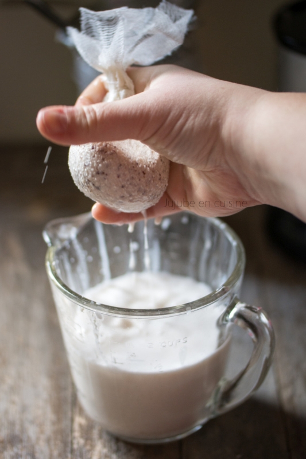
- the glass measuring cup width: 12.9 cm
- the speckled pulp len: 6.0 cm
